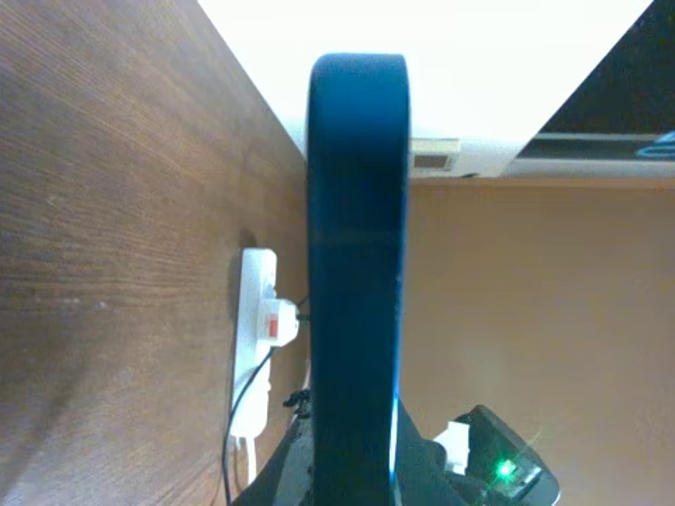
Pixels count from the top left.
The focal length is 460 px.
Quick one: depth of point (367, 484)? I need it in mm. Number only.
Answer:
60
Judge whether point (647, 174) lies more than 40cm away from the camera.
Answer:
Yes.
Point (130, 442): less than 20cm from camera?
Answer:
No.
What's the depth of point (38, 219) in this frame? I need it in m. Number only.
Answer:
0.228
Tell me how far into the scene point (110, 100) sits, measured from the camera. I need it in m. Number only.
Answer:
0.278
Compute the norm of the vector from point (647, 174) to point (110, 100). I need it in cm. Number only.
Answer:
96.3
